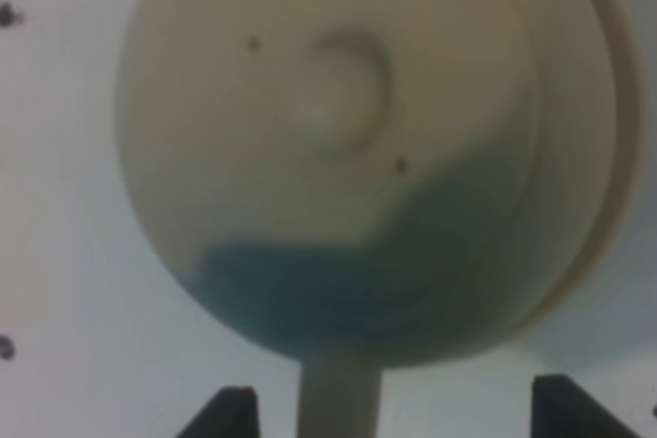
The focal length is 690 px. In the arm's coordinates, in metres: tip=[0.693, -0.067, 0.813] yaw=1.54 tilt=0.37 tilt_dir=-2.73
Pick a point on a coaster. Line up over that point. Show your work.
Coaster: pixel (621, 134)
Spot straight below the gripper: (400, 346)
Error right in the image ≈ 0.047 m
Error up in the image ≈ 0.050 m
Image right, in the arm's axes = (cos(yaw), sin(yaw)) = (cos(1.54), sin(1.54)) = (0.031, 1.000)
Image up, in the arm's axes = (-sin(yaw), cos(yaw)) = (-1.000, 0.031)
Move = error right × image right + error up × image up = 0.047 × (0.031, 1.000) + 0.050 × (-1.000, 0.031) = (-0.049, 0.049) m
Target = tip + move = (0.693, -0.067) + (-0.049, 0.049) = (0.644, -0.018) m
Distance to move = √((-0.049)² + 0.049²) = 0.069 m
Lined up before the move (within 0.02 m)? 0.069 ≥ 0.02, so no
